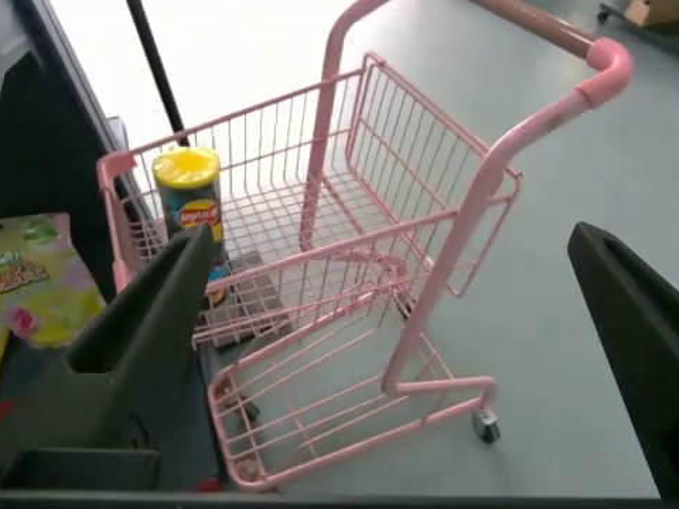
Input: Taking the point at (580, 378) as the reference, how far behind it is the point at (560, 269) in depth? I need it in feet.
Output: The point at (560, 269) is 0.8 feet farther back.
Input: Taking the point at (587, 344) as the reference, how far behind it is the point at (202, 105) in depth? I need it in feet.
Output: The point at (202, 105) is 3.1 feet farther back.
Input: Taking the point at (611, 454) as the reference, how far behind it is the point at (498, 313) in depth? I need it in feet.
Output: The point at (498, 313) is 0.9 feet farther back.
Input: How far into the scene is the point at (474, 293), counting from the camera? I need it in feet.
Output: It's roughly 4.5 feet from the lens.
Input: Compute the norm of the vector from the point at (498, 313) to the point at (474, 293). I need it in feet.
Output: I get 0.3 feet.
